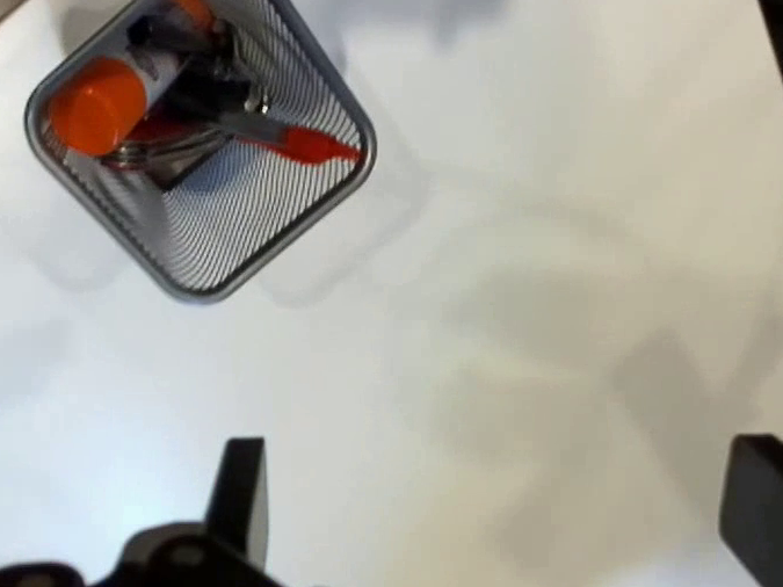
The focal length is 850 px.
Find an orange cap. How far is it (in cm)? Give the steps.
Position in the image: (99, 107)
Edges: (72, 80), (125, 135)
Size in the image = sqrt((125 - 72)^2 + (135 - 80)^2) = 76 px
Actual size ≈ 2.5 cm
Distance from the camera = focal length * actual size / size in the image = 850 * 2.5 / 76 = 28.0 cm
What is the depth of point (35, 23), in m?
0.367
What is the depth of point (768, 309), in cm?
56.7
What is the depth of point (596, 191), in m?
0.484
